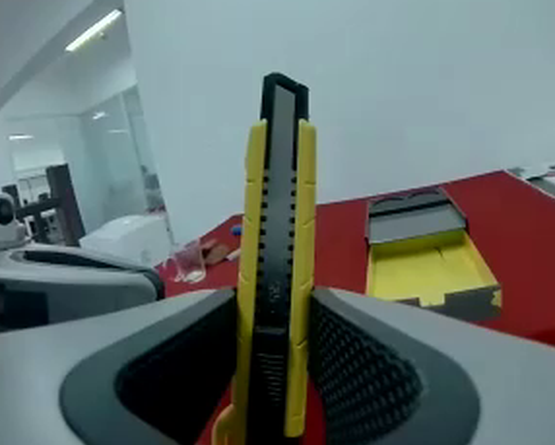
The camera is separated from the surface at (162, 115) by 133 centimetres.
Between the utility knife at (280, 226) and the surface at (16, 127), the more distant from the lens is the surface at (16, 127).
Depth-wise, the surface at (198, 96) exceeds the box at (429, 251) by 65 centimetres.
